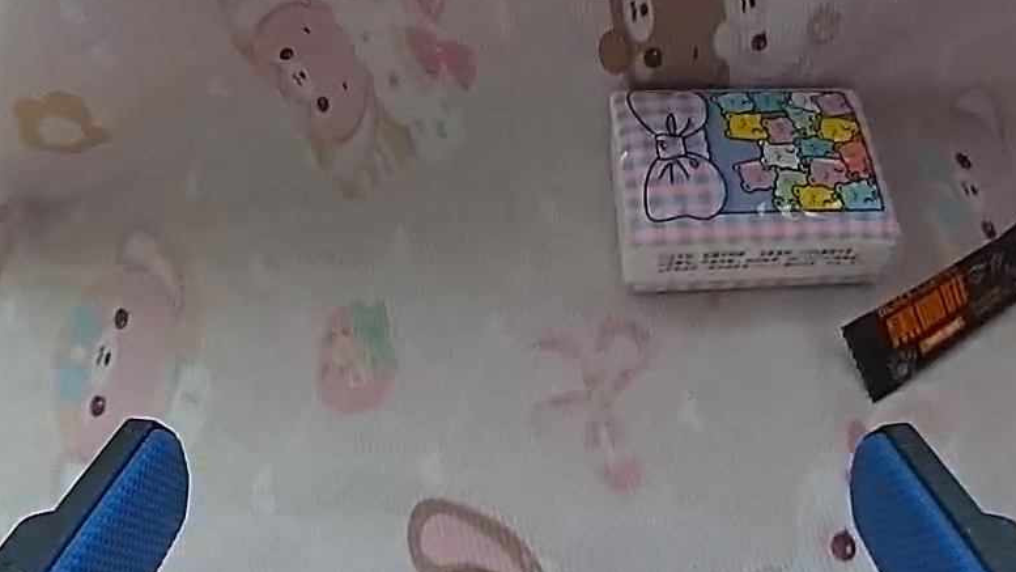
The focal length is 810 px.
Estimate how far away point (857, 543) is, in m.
0.17
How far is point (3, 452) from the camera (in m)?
0.19
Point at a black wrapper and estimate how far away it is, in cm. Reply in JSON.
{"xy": [963, 299], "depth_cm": 19.7}
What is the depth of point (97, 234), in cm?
22.9
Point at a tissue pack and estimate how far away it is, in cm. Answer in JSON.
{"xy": [751, 187], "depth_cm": 19.5}
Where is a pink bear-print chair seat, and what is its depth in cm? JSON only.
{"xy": [287, 318], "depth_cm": 21.2}
